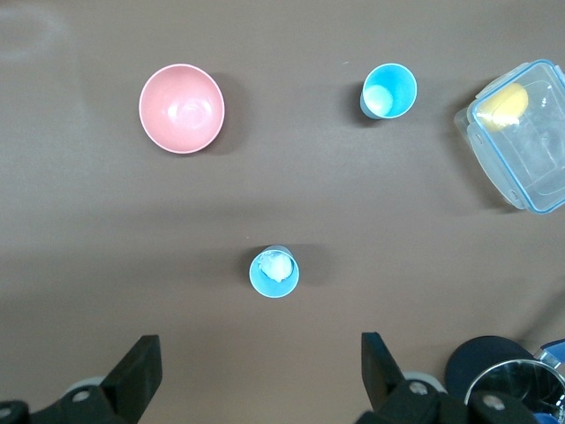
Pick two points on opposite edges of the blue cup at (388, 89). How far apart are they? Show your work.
True size: about 8.3 cm
Opposite edges: (388, 64), (388, 118)
Size in pixels = 118 - 64 = 54 px
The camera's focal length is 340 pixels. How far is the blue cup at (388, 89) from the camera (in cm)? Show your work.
Depth = focal length * true size / size in pixels = 340 * 8.3 / 54 = 52.3 cm
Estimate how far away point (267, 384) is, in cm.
63.4
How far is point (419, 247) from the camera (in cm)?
58.9
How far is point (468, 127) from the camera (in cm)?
50.9
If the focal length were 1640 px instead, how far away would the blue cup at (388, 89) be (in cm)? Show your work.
Depth = focal length * true size / size in pixels = 1640 * 8.3 / 54 = 252.1 cm
